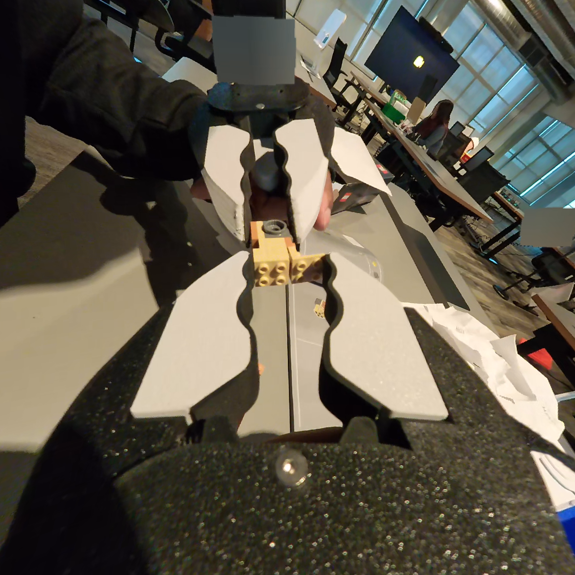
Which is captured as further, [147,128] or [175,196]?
[175,196]

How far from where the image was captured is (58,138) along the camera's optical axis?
123.9cm

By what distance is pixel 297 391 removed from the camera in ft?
0.807

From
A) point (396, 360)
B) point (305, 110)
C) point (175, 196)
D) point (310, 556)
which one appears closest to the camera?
point (310, 556)

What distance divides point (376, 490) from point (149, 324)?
7.3 centimetres

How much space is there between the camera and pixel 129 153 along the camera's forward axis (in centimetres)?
27.4

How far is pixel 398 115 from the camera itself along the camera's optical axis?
144.15 inches

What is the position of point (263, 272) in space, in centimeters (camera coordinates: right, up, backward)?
(-1.1, 0.7, -12.7)

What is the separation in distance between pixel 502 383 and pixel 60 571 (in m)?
0.431

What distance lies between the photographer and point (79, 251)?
0.225 m

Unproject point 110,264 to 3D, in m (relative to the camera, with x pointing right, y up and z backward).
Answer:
(-0.148, 0.020, -0.232)

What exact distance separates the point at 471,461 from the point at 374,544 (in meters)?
0.027

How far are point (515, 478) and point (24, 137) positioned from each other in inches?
13.39

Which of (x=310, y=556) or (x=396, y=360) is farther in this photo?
(x=396, y=360)

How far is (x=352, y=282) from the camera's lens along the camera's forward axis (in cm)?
10.5

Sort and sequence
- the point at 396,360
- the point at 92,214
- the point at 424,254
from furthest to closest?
1. the point at 424,254
2. the point at 92,214
3. the point at 396,360

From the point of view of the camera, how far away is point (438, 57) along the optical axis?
4.735m

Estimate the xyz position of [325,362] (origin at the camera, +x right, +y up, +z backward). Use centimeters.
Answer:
(1.0, -2.0, -7.5)

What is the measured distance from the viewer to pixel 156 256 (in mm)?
260

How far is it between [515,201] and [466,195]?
102.71 inches

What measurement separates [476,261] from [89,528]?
4.974 meters

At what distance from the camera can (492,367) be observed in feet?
1.183

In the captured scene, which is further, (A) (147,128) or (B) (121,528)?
(A) (147,128)
